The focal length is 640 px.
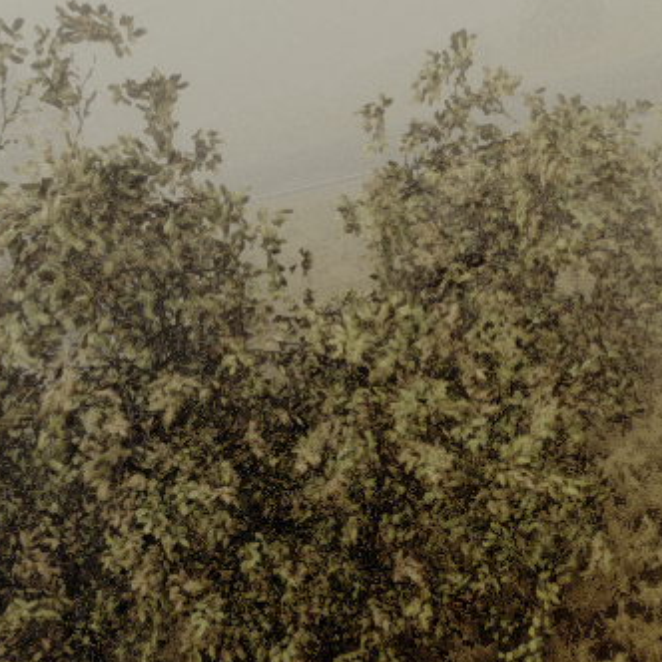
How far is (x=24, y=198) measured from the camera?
7.22 meters

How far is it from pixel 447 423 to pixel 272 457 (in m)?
1.84

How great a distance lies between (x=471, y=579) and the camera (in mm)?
6749

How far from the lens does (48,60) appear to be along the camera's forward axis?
7143 millimetres

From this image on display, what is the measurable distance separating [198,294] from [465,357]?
3256 millimetres

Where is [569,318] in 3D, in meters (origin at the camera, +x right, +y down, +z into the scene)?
(2.72, -0.18, 7.05)

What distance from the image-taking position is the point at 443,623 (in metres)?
6.67

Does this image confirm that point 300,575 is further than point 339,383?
No

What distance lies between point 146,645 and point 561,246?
6.01m

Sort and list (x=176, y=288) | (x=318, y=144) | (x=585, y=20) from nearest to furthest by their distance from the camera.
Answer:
(x=176, y=288)
(x=585, y=20)
(x=318, y=144)

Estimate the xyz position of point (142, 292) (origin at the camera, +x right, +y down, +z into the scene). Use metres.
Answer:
(-1.96, -0.47, 6.99)

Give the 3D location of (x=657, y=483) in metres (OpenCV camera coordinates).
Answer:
(4.12, 1.86, 8.02)

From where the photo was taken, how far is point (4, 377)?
741 centimetres

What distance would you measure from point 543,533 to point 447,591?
1.15 m

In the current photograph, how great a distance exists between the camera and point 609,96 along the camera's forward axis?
20.6m

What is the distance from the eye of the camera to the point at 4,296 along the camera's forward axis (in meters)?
7.23

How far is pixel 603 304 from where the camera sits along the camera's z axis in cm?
727

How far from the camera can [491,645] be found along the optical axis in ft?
24.1

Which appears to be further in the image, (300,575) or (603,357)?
(603,357)

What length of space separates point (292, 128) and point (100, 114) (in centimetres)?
2277

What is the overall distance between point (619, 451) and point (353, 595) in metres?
3.85

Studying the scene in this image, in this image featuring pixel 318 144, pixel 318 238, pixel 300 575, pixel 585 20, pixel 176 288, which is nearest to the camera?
pixel 300 575
